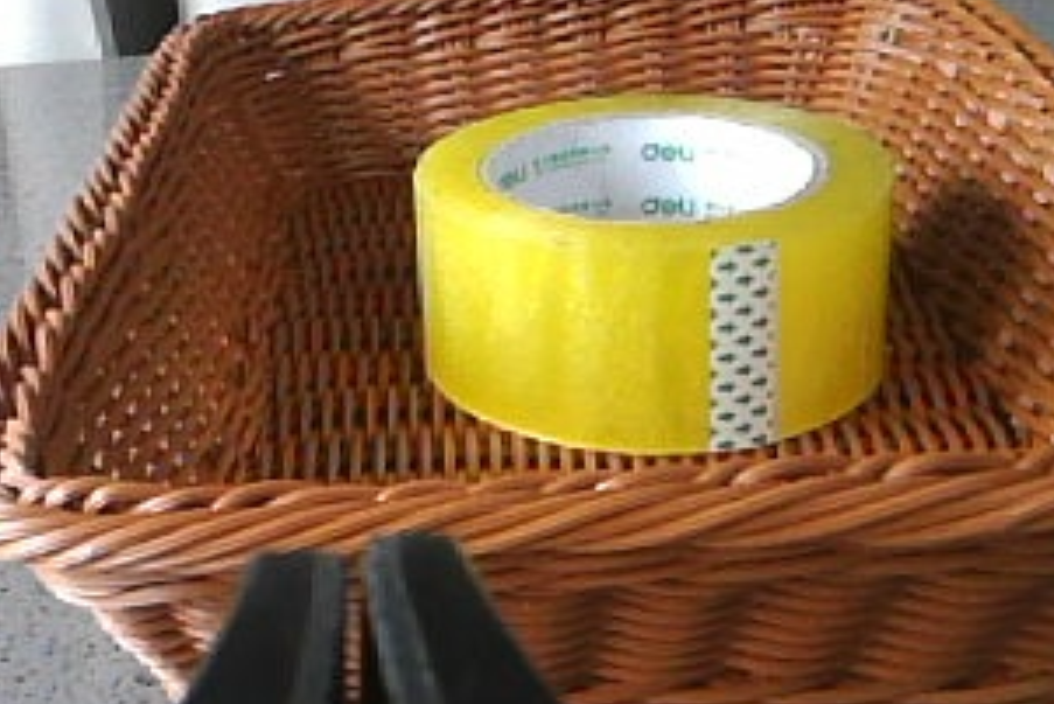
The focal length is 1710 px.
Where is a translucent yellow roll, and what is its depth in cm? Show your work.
Pixel: (649, 267)
Edge pixels: (421, 274), (884, 274)
Apparent span = 884 − 421 = 463 px
True span ≈ 10.2 cm
Depth = focal length × true span / apparent span = 1710 × 10.2 / 463 = 37.7 cm
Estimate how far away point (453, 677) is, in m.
0.089
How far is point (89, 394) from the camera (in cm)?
33.1
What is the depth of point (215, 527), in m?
0.258
